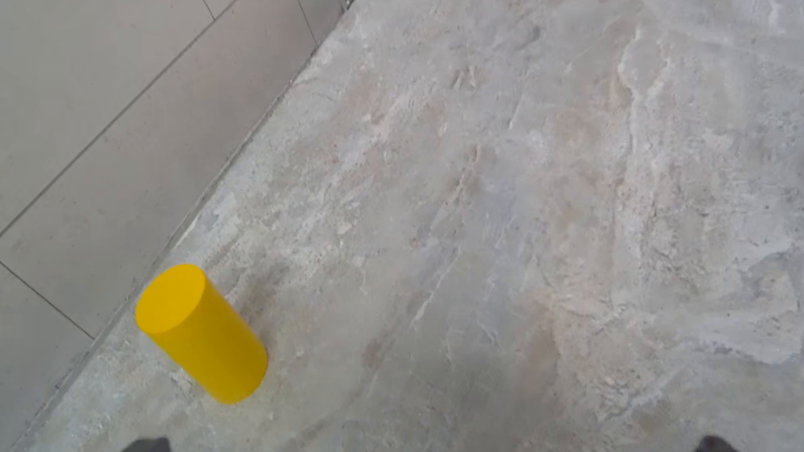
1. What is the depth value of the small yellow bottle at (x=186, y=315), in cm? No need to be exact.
Estimated at 21 cm.
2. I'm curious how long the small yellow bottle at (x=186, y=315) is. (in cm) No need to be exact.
I'd say 6 cm.
